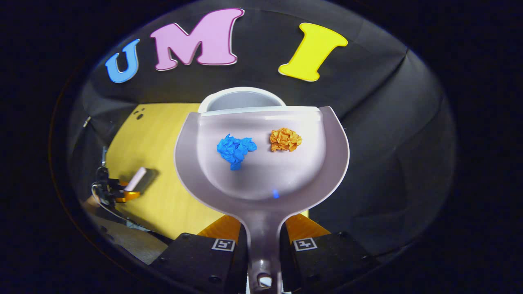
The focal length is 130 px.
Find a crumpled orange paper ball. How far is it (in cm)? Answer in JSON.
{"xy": [284, 139], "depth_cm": 16.6}
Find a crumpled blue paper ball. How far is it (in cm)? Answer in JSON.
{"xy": [236, 149], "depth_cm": 17.0}
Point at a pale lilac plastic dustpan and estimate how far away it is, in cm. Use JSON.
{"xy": [261, 163], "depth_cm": 16.8}
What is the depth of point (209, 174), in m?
0.161
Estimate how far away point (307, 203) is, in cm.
11.5
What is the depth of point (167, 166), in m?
0.391
